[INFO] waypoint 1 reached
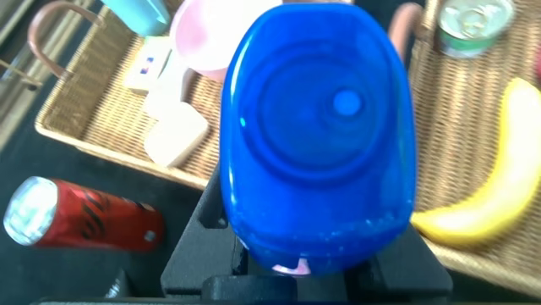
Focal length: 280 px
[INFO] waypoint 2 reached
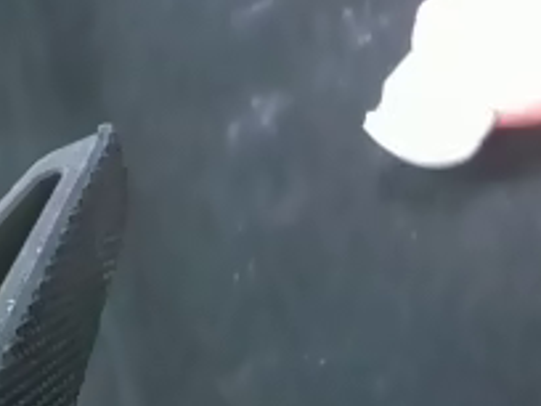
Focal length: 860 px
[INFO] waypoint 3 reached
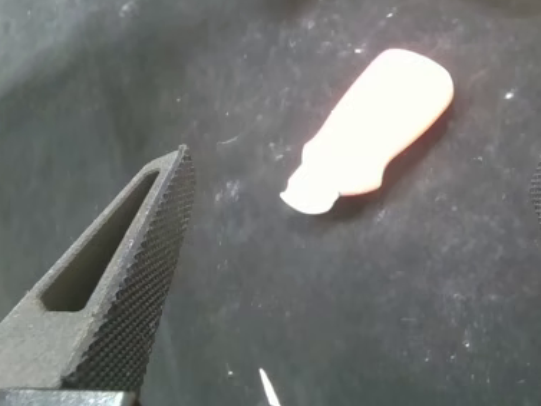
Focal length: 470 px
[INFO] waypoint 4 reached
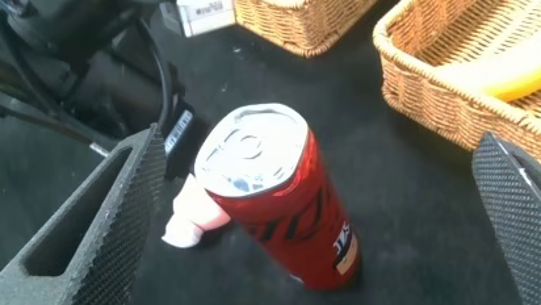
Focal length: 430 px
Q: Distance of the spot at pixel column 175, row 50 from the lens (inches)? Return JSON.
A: {"result_in": 20.2}
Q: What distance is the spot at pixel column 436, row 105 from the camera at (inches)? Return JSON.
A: {"result_in": 12.3}
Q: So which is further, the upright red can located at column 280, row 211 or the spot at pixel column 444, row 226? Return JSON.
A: {"result": "spot at pixel column 444, row 226"}
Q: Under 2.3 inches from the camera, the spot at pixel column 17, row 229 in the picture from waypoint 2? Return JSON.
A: {"result": false}
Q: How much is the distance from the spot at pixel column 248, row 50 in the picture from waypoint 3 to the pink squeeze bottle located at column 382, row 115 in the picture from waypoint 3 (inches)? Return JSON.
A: {"result_in": 6.4}
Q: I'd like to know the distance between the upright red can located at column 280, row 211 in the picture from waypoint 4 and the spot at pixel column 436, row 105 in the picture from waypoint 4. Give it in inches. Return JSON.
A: {"result_in": 6.8}
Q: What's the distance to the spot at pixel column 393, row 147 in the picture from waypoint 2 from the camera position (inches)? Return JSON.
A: {"result_in": 8.6}
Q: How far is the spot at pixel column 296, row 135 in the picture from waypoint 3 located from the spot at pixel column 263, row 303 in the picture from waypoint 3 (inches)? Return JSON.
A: {"result_in": 4.6}
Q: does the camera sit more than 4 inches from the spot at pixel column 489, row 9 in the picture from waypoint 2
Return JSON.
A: {"result": true}
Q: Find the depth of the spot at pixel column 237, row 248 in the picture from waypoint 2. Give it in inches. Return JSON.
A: {"result_in": 10.0}
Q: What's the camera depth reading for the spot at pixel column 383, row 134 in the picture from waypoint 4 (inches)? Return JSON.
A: {"result_in": 14.0}
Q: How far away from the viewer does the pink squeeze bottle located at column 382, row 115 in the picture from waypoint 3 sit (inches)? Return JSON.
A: {"result_in": 10.4}
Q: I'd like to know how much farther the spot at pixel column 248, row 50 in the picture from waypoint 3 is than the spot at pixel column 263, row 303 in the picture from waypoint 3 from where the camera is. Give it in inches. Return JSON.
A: {"result_in": 4.8}
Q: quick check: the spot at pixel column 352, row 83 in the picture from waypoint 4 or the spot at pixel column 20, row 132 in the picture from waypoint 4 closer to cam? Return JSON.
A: {"result": "spot at pixel column 352, row 83 in the picture from waypoint 4"}
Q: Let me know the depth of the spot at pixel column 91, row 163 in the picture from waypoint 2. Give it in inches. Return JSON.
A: {"result_in": 4.5}
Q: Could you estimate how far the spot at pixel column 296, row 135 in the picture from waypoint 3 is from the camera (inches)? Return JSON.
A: {"result_in": 12.4}
